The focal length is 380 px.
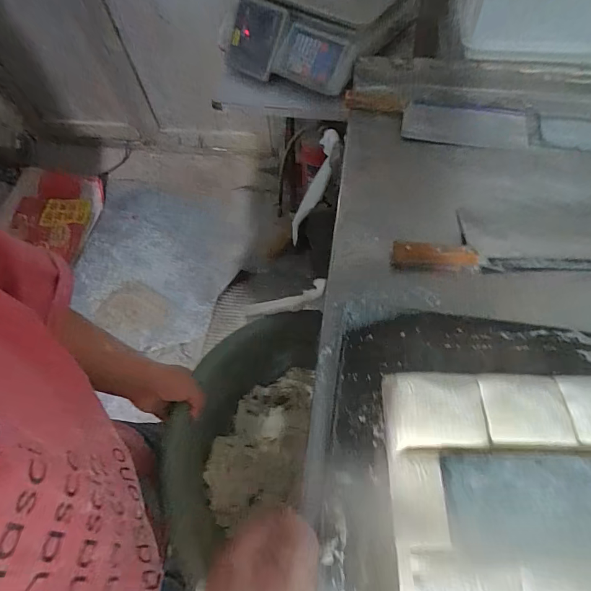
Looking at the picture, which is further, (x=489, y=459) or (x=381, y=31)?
(x=381, y=31)

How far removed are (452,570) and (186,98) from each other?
1.549 meters

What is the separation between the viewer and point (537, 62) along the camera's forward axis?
0.684 metres

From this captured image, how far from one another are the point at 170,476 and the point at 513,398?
1.735ft

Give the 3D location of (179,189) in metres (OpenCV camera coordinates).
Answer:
(-0.547, -0.500, 1.803)

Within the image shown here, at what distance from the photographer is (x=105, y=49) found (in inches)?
53.09

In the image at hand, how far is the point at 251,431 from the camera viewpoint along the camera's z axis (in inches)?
27.05

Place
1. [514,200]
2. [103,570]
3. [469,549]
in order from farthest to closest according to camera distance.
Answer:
[514,200]
[469,549]
[103,570]

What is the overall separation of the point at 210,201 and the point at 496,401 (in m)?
1.570

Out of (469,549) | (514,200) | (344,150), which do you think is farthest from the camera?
(344,150)

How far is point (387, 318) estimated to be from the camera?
0.502m

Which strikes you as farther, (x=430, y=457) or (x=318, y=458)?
(x=318, y=458)

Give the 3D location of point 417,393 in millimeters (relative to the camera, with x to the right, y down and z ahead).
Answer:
(119, 95, 372)

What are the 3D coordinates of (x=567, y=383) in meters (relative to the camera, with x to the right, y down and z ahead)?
(0.264, 0.085, 0.372)

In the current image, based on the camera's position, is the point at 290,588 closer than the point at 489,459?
Yes

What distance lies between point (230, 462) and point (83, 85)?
1.555 meters

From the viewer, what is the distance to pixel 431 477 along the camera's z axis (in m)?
0.333

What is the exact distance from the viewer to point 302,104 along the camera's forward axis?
0.808 meters

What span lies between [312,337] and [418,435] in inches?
14.01

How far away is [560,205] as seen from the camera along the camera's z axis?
59.7 centimetres

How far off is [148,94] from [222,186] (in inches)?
17.41

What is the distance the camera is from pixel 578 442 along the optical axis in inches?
13.55

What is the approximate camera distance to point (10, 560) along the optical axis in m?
0.186
